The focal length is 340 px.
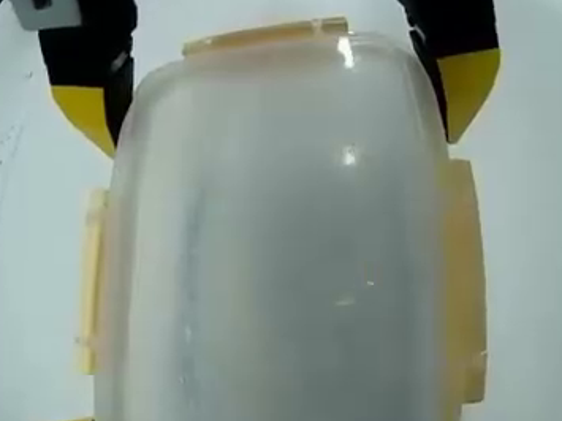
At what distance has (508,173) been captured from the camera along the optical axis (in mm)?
148

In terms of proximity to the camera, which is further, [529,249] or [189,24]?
[189,24]

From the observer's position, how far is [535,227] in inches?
5.38

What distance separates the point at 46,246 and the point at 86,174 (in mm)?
59

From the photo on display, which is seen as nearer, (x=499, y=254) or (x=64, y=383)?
(x=499, y=254)

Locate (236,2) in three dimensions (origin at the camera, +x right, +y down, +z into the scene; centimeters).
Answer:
(-3.4, -17.3, 23.5)

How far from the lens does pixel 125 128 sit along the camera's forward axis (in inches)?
4.47

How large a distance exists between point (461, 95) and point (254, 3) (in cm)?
20.6

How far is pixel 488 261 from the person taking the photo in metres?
0.14

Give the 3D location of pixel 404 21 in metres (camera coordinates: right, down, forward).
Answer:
(0.083, -0.135, 0.195)

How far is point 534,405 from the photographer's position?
107mm

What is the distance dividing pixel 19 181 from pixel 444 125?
311 millimetres

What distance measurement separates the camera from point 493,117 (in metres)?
0.16

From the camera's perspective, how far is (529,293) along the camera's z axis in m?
0.13

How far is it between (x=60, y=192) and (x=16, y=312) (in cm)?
9.9

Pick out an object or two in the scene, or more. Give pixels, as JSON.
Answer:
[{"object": "clear plastic food container", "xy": [279, 293]}]

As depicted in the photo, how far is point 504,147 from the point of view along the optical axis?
0.15 metres
